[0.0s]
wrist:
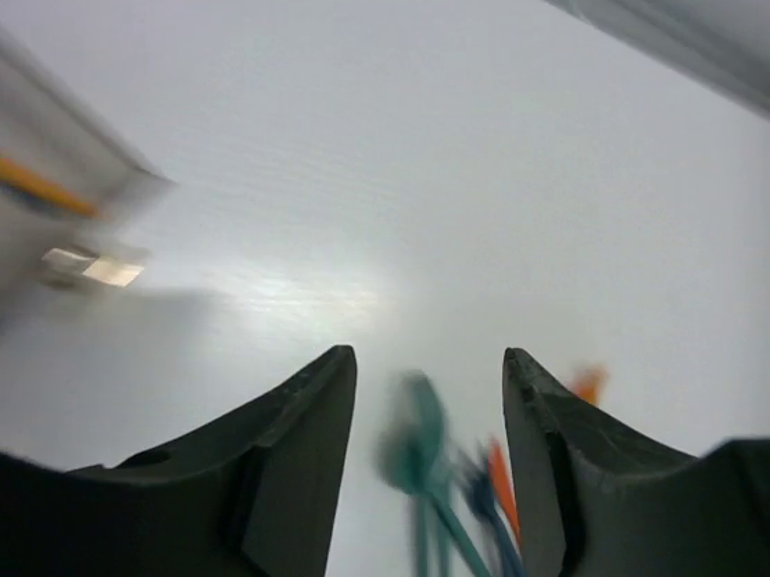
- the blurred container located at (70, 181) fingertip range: 178 mm
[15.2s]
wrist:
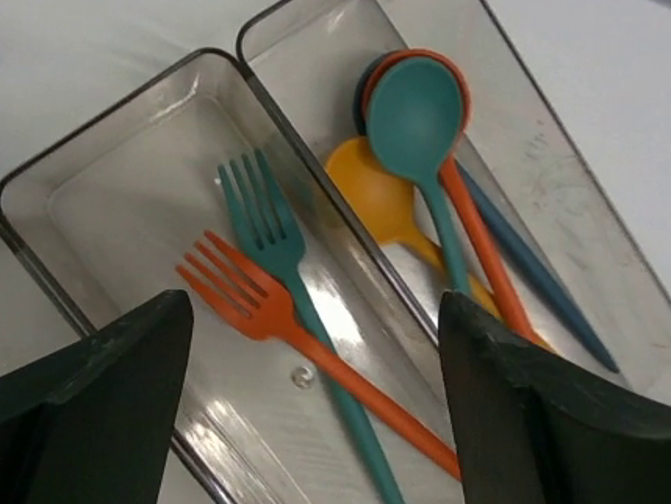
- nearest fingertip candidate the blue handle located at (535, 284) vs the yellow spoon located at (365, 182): The yellow spoon
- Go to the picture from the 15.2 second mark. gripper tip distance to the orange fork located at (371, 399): 105 mm
